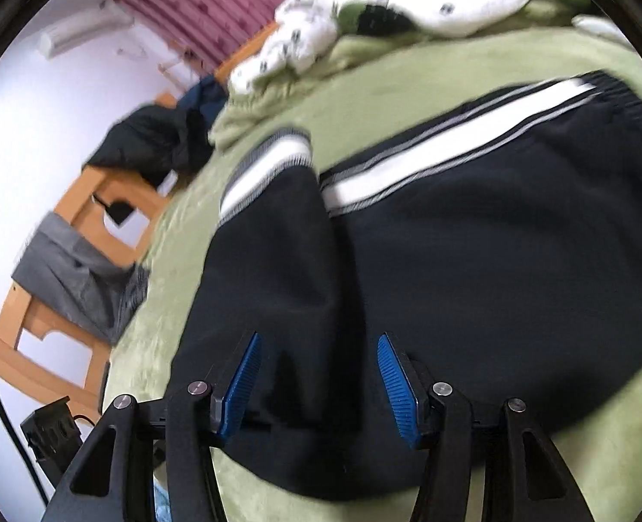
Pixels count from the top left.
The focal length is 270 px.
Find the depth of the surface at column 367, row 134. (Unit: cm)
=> Depth: 30.3cm.
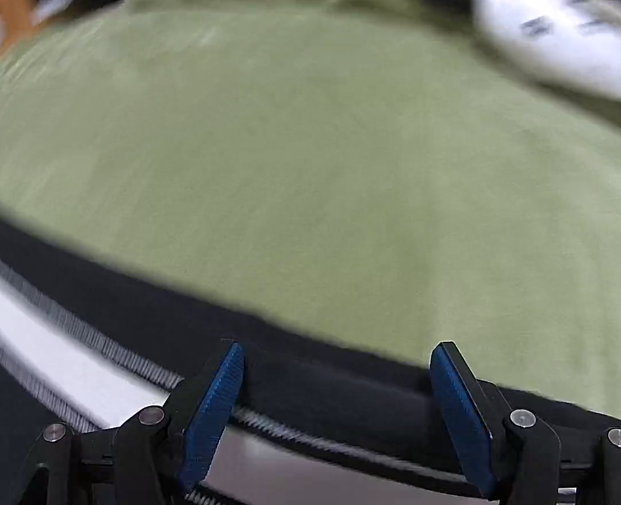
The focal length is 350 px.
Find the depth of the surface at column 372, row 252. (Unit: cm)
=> Depth: 18.5cm.
